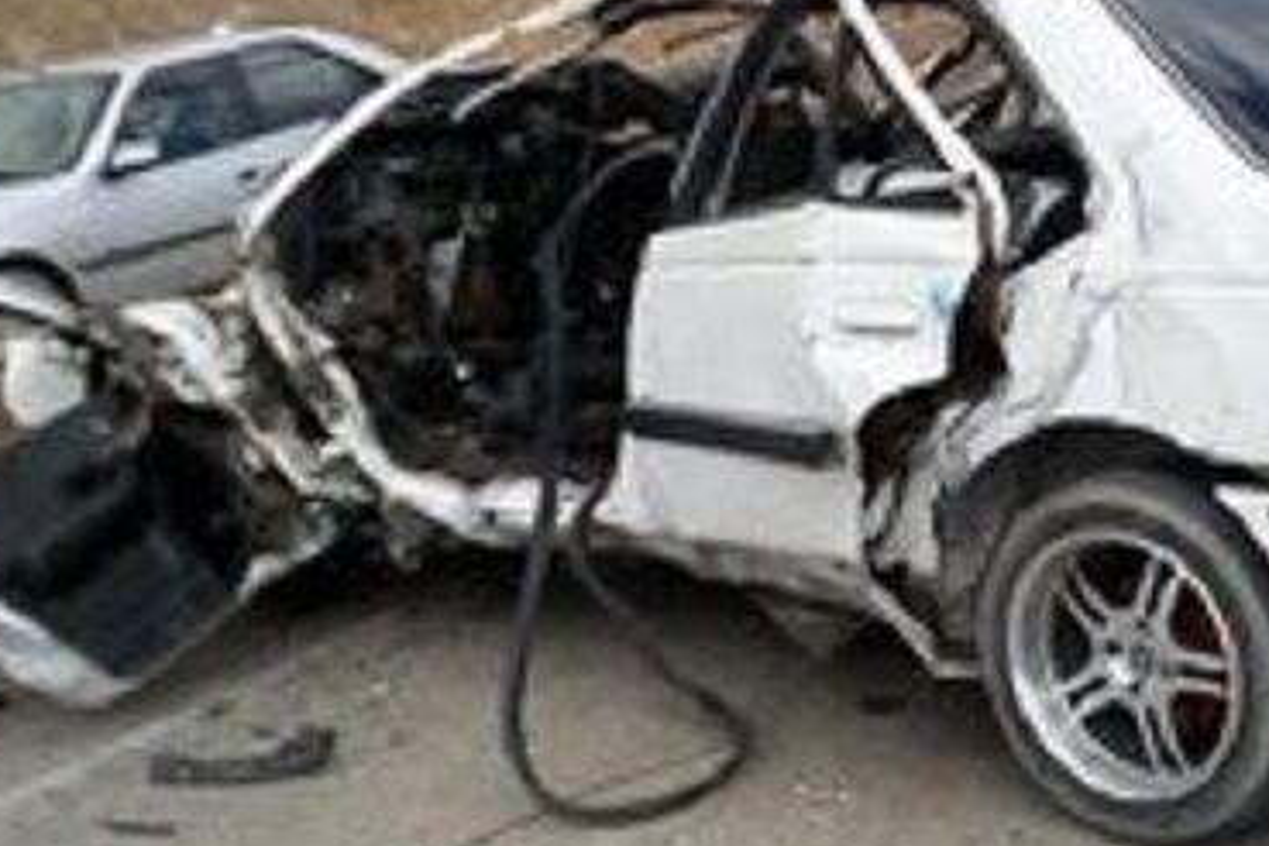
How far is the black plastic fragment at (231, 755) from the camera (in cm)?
590.4
